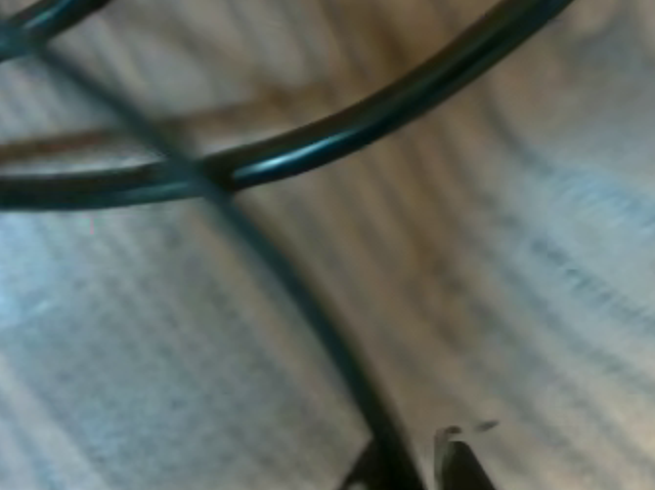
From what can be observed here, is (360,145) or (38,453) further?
(38,453)

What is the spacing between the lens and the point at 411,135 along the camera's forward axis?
10.6cm

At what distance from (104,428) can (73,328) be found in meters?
0.021

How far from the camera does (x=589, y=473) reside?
123mm

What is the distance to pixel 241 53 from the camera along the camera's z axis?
105 millimetres

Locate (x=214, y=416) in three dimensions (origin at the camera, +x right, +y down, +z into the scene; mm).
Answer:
(-21, 33, 125)

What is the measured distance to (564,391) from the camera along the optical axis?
0.388 feet

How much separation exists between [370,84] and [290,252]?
0.106 feet

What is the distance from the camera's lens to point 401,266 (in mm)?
114

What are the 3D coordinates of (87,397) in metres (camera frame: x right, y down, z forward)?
(-0.044, 0.028, 0.126)

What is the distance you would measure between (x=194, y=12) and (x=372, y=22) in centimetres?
2.8

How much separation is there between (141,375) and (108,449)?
0.058 feet

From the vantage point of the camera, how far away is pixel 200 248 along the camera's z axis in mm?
116

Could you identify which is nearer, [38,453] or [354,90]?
[354,90]

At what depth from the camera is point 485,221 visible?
0.110m

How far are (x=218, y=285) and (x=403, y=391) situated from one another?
0.040 meters

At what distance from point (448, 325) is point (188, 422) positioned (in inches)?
2.09

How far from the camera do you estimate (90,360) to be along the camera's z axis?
124 mm

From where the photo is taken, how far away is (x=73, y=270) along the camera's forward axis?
118mm

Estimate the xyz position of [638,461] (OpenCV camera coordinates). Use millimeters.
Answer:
(64, 45, 122)
